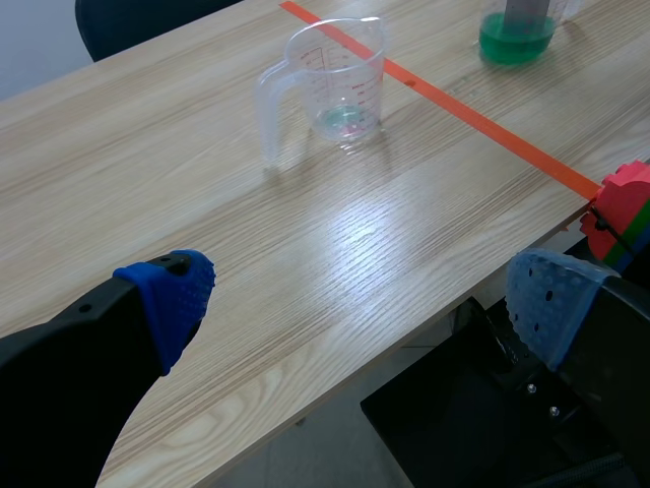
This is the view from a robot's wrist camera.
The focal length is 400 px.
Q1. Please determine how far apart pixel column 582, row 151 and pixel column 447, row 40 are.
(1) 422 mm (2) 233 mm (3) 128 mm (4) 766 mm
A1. (2) 233 mm

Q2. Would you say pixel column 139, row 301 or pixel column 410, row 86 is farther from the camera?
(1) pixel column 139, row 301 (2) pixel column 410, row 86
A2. (2) pixel column 410, row 86

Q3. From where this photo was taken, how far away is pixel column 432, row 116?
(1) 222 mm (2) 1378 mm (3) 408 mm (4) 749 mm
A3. (3) 408 mm

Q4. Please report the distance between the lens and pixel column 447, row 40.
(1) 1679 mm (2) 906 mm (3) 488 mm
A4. (3) 488 mm

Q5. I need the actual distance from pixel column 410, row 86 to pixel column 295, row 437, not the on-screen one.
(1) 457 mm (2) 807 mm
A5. (2) 807 mm

